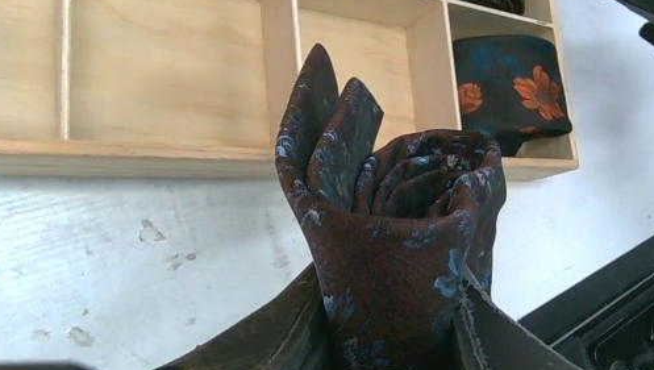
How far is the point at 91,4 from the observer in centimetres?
32.7

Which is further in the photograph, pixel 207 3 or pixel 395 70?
pixel 395 70

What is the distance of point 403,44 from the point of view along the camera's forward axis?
41.1 centimetres

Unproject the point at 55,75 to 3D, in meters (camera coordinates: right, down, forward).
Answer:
(-0.133, -0.054, 0.307)

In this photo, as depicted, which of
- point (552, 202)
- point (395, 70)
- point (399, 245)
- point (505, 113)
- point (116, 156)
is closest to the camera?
point (399, 245)

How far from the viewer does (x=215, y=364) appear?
8.0 centimetres

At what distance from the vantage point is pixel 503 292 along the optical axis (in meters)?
0.416

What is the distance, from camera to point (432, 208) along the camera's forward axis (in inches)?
5.10

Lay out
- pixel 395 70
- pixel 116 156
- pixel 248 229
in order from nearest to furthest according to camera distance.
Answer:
pixel 116 156 < pixel 248 229 < pixel 395 70

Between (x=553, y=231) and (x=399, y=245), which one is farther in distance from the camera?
(x=553, y=231)

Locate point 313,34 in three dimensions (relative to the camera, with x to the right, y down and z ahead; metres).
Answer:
(-0.007, -0.098, 0.380)

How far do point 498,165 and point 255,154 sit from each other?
191 mm

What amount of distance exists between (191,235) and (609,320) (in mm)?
356

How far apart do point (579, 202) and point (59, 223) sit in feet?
1.283

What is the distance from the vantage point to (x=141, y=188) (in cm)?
31.9

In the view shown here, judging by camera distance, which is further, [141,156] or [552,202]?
[552,202]

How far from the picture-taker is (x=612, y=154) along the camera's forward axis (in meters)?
0.508

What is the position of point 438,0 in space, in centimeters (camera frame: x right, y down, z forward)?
(7.3, -12.0, 36.8)

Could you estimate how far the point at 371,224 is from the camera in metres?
0.095

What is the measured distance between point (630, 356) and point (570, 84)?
9.78 inches

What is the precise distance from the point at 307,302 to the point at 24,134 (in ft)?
0.799

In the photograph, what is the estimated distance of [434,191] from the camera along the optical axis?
130mm
